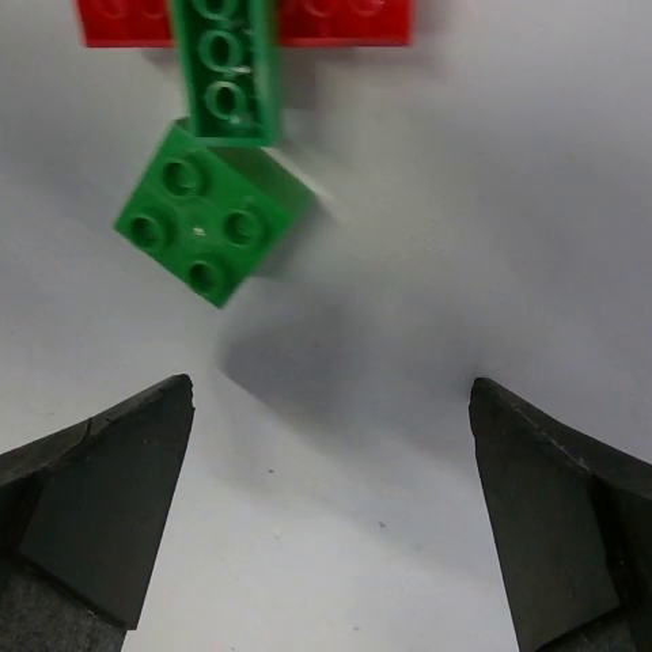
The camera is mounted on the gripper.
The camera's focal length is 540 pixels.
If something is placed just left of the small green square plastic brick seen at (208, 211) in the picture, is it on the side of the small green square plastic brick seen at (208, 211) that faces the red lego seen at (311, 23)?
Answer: no
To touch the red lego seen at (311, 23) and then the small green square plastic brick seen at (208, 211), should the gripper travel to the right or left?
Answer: left
